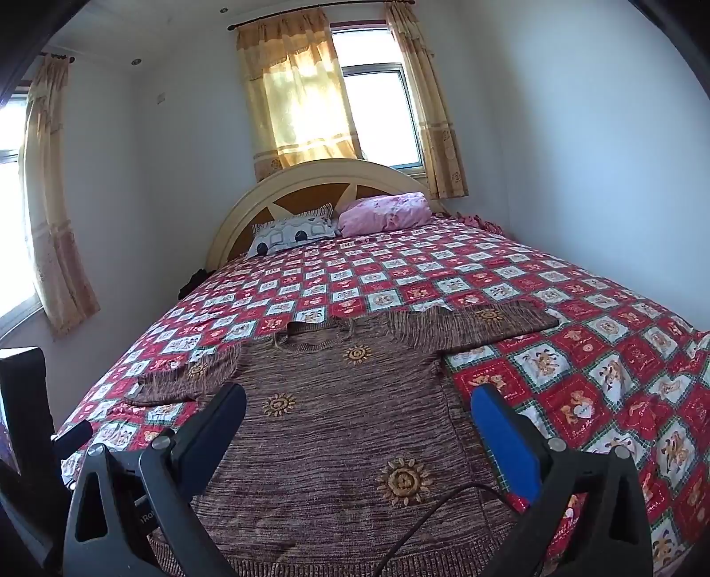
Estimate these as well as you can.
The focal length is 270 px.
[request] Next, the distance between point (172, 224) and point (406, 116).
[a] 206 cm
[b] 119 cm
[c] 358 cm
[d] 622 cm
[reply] [a] 206 cm
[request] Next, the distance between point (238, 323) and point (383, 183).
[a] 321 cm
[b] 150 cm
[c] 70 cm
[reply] [b] 150 cm
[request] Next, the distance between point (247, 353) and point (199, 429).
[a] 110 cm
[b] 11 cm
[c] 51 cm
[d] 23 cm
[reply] [c] 51 cm
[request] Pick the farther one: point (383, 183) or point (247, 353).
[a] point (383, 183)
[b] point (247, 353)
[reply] [a] point (383, 183)
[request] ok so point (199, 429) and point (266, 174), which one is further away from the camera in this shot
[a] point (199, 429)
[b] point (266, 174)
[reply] [b] point (266, 174)
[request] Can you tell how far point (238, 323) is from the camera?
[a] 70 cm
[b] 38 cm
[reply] [a] 70 cm
